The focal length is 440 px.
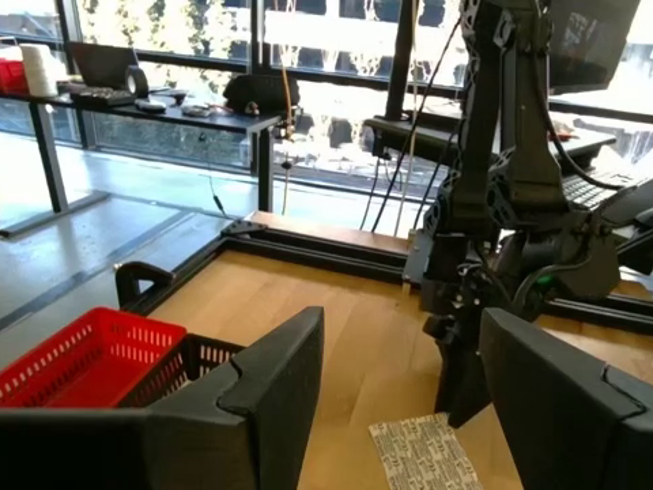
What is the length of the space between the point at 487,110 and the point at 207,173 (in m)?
3.242

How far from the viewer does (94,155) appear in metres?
3.718

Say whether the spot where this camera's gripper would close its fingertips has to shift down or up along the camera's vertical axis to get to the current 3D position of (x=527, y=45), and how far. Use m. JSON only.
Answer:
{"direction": "up", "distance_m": 0.232}

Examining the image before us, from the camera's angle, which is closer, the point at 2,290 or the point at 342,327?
the point at 342,327

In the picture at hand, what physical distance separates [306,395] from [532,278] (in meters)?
0.364

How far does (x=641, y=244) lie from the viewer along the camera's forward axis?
0.572m

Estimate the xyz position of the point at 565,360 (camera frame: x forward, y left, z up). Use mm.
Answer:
(72, -41, -20)

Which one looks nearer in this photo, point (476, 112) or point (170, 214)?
point (476, 112)

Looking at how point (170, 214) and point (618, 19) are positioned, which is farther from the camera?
point (170, 214)

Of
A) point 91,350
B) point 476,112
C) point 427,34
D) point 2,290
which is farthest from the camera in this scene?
point 427,34

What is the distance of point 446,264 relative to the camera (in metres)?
0.645

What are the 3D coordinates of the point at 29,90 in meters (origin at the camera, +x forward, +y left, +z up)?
(2.140, 1.371, 0.715)

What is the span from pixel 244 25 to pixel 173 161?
3.802 ft

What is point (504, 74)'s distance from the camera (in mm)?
467

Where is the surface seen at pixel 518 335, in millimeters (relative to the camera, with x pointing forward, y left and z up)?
(84, -38, -18)

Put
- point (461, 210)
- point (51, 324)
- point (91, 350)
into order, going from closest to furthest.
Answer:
point (91, 350) < point (461, 210) < point (51, 324)

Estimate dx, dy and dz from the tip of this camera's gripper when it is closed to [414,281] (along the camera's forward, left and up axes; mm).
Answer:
(556, -116, -35)

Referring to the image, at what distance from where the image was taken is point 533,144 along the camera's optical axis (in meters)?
0.443

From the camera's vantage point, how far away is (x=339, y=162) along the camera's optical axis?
3288mm

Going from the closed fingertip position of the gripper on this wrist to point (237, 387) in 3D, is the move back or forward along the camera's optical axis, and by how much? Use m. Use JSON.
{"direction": "back", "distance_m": 0.042}

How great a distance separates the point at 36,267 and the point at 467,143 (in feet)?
7.530

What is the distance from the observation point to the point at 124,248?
7.956 feet

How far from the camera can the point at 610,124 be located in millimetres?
2869

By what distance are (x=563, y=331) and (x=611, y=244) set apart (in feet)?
0.890

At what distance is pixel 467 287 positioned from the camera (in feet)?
1.381

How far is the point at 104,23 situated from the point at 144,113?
2.057 metres

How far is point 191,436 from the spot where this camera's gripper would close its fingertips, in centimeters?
7.2
